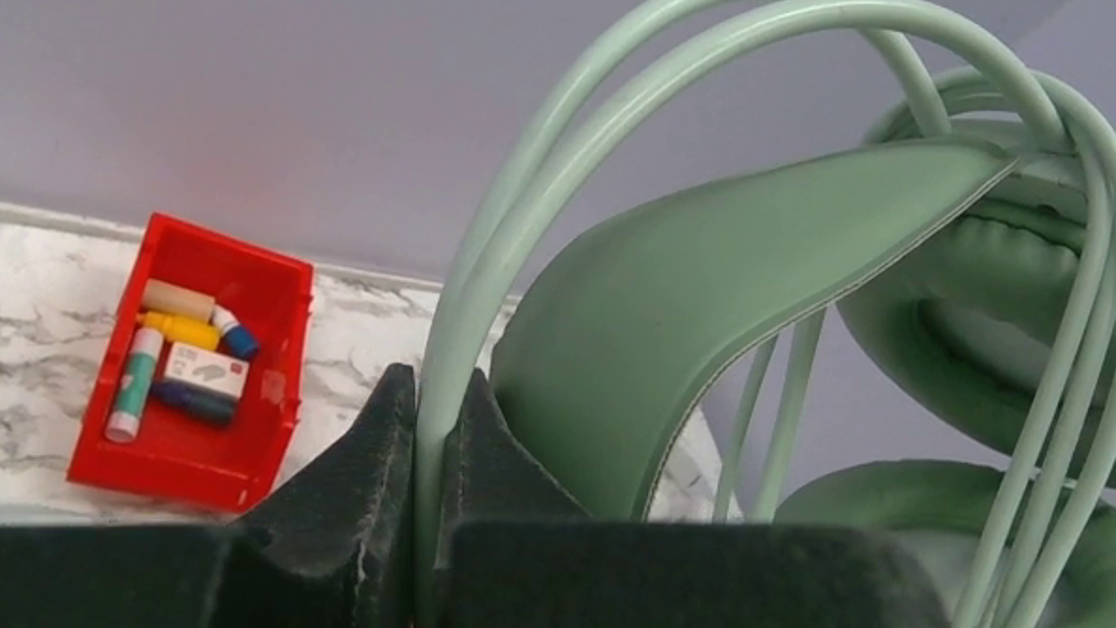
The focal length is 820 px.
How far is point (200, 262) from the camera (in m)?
0.588
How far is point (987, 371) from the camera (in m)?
0.217
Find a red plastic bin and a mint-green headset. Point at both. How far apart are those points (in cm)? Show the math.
Red plastic bin: at (198, 463), depth: about 50.6 cm
Mint-green headset: at (1043, 284), depth: about 17.4 cm
Gap across the image: about 31.8 cm
Depth gap = 50.6 - 17.4 = 33.2 cm
Total distance = sqrt(gap across the image^2 + depth gap^2) = sqrt(31.8^2 + 33.2^2) = 46.0 cm
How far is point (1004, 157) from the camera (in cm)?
14.8
